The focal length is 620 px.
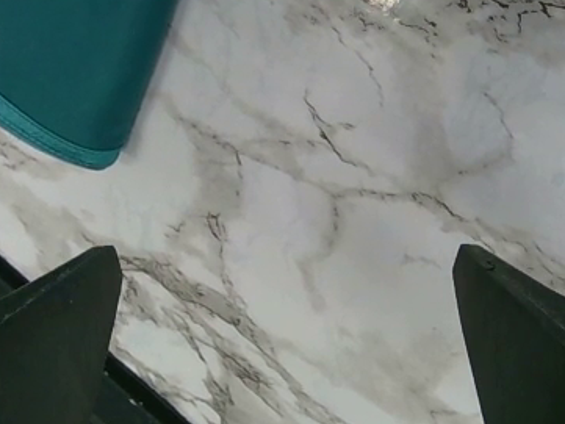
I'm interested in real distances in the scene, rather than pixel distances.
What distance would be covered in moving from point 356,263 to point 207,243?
67 mm

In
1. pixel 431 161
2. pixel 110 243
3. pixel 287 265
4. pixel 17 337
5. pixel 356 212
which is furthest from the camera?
pixel 110 243

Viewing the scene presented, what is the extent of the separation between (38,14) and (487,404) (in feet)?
0.62

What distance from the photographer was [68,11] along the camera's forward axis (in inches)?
8.21

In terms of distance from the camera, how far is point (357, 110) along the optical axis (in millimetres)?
201

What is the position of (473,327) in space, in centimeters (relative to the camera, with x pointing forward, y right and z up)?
(13.5, 4.2, -2.5)

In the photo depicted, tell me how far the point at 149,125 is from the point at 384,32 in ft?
0.35

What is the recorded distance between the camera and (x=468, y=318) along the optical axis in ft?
0.45

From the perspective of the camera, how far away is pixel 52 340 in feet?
0.37

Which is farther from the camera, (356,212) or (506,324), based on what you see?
(356,212)

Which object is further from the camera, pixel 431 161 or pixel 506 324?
pixel 431 161

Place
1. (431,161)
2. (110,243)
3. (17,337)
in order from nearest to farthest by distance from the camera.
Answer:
1. (17,337)
2. (431,161)
3. (110,243)

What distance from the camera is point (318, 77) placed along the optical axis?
0.20m

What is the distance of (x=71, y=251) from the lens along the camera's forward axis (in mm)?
309

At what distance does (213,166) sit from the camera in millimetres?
241

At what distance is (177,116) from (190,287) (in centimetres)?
8.3

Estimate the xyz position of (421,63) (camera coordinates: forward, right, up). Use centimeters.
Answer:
(18.4, 4.3, 4.5)

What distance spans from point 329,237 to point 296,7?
0.280 ft

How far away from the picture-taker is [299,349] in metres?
0.27

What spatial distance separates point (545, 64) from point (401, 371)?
0.443ft

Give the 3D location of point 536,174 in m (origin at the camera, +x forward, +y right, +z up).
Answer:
(0.184, 0.078, 0.012)

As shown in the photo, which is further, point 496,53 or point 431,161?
point 431,161

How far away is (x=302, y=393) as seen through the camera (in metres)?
0.28
